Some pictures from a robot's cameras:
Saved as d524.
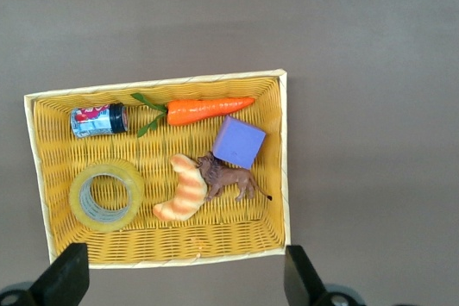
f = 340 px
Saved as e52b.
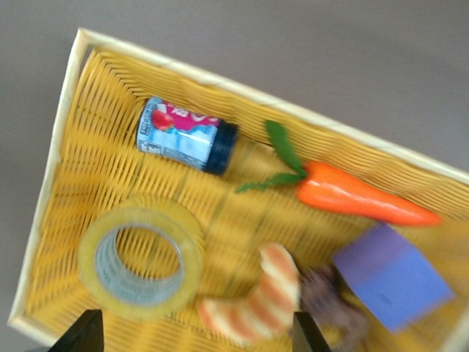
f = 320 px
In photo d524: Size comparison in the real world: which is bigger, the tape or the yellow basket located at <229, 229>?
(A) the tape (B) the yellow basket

B

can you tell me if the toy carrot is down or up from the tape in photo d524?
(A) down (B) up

B

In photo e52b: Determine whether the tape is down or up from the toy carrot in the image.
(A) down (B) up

A

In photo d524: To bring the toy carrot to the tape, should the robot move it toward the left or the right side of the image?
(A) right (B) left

B

